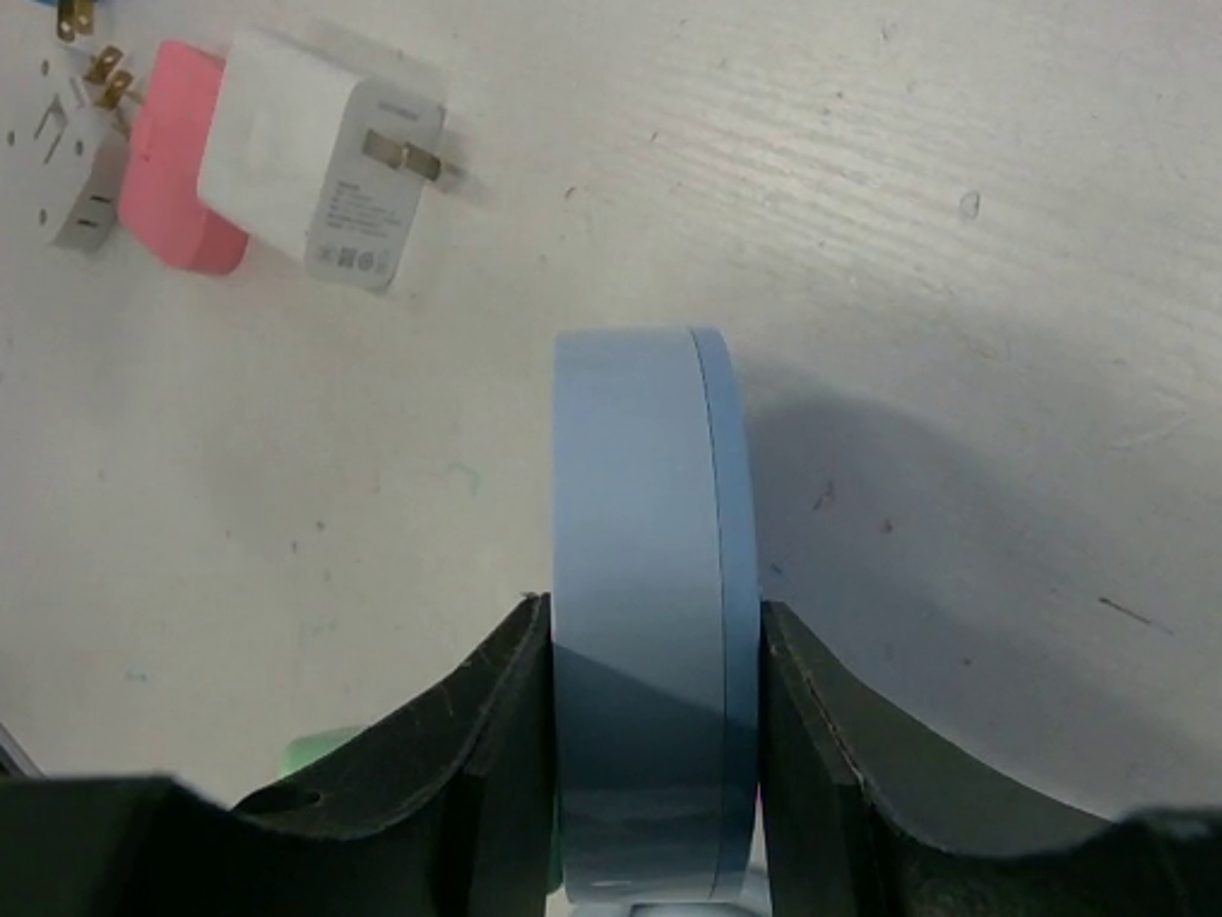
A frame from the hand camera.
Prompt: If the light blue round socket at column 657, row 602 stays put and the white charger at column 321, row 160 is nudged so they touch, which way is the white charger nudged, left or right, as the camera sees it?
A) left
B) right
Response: B)

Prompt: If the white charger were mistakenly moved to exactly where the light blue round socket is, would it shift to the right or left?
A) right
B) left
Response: A)

